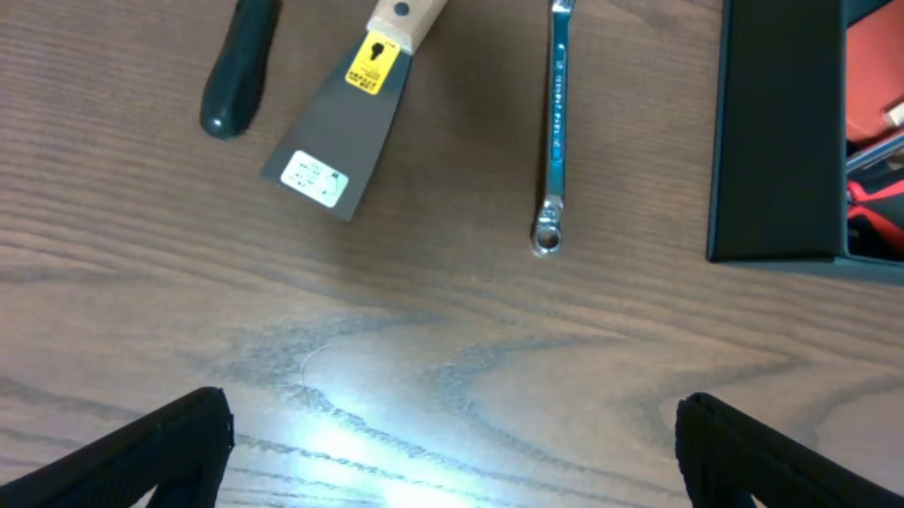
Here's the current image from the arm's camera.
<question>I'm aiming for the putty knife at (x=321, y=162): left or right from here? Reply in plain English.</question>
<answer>Aligning the TCP with the putty knife at (x=321, y=162) requires a shift to the left.</answer>
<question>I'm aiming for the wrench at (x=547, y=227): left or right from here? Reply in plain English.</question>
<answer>Aligning the TCP with the wrench at (x=547, y=227) requires a shift to the right.</answer>
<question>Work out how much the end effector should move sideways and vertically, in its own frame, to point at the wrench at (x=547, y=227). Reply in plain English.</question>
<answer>The sideways and vertical offset from the gripper's axis to the wrench at (x=547, y=227) is 4.9 centimeters right and 2.2 centimeters down.</answer>
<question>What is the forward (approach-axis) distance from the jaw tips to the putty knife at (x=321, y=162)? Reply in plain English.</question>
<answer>To be level with the putty knife at (x=321, y=162), the gripper must still advance 15.7 centimeters.</answer>
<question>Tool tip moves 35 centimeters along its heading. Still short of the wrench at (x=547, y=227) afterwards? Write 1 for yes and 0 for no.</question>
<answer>0</answer>
